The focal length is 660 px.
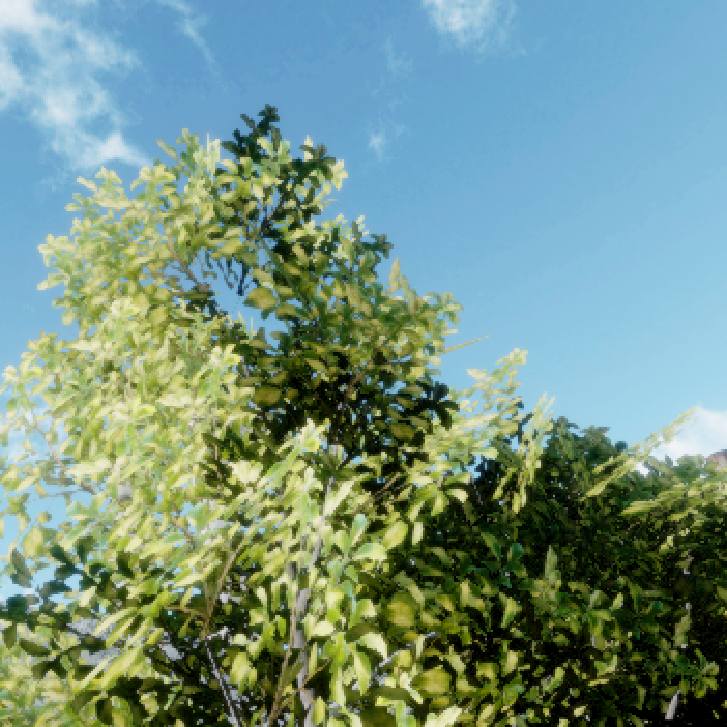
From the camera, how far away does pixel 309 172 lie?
6.03m

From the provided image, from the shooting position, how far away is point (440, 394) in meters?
4.23

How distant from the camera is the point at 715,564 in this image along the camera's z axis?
20.2 ft

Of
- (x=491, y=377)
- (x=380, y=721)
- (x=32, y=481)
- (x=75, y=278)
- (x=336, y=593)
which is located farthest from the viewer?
(x=491, y=377)

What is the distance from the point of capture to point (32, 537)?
3.98 m

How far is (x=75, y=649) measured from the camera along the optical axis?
7.64ft

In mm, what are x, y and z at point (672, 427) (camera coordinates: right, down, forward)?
(3123, 691, 6899)

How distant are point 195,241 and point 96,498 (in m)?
2.61

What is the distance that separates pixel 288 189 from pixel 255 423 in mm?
2771

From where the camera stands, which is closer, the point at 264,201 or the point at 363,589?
the point at 363,589

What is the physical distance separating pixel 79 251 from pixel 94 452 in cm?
244

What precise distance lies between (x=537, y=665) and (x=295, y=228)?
4.13 m

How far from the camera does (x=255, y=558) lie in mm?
2444

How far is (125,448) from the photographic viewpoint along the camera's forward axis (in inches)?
153

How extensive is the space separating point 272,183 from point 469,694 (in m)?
4.52

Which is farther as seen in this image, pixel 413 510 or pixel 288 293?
pixel 288 293

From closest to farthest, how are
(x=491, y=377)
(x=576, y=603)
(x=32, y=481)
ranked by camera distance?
1. (x=32, y=481)
2. (x=576, y=603)
3. (x=491, y=377)

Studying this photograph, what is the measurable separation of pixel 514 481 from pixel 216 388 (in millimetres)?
4753

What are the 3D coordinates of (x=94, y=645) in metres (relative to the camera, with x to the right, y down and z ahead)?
(-1.04, 1.09, 2.39)

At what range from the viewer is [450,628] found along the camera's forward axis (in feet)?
14.7

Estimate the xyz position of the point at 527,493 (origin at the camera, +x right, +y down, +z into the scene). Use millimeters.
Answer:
(1694, 1394, 6923)

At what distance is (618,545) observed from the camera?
221 inches

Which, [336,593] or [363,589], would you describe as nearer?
[336,593]
